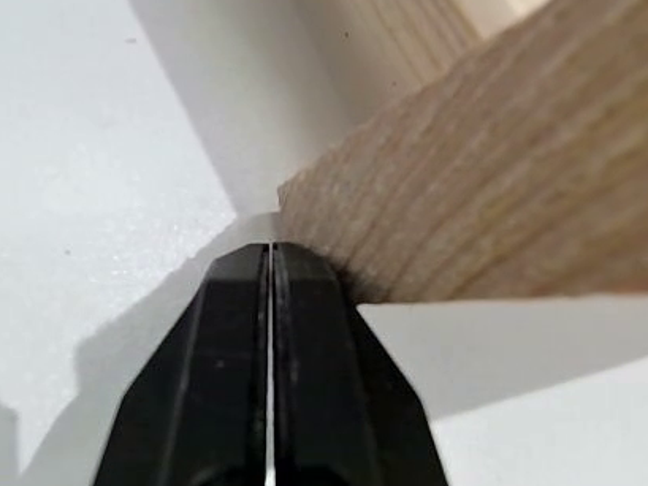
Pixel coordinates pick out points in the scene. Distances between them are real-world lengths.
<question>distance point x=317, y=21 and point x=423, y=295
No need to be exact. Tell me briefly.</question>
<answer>roughly 9 cm</answer>
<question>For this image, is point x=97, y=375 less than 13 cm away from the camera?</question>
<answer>yep</answer>
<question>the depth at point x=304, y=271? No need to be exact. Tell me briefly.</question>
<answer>It's about 8 cm away.</answer>
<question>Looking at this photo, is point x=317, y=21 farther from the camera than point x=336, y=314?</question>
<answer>yep</answer>
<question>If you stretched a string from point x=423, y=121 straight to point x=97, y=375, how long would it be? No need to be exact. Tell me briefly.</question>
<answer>My estimate is 7 cm.</answer>
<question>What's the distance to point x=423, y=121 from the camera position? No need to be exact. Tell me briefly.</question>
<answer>About 6 cm.</answer>
